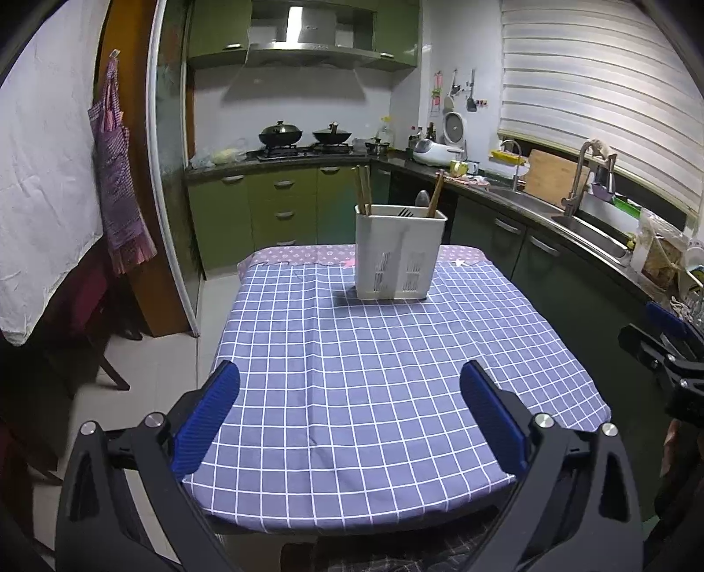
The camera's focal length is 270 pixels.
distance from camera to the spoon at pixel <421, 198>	17.4 inches
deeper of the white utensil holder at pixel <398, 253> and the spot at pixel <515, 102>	the spot at pixel <515, 102>
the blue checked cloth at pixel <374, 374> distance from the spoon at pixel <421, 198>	11.9 inches
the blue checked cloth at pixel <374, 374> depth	13.6 inches
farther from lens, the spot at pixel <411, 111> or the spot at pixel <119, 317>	the spot at pixel <411, 111>
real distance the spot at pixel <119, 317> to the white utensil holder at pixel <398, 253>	63.9 inches
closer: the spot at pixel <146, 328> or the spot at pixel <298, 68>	the spot at pixel <146, 328>
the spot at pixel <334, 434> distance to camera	10.6 inches
